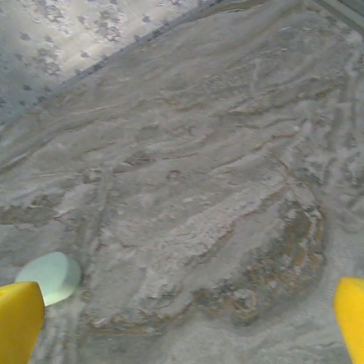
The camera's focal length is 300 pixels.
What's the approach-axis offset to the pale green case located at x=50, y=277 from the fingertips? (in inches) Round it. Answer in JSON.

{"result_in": 5}

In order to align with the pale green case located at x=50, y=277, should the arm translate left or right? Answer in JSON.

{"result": "left"}

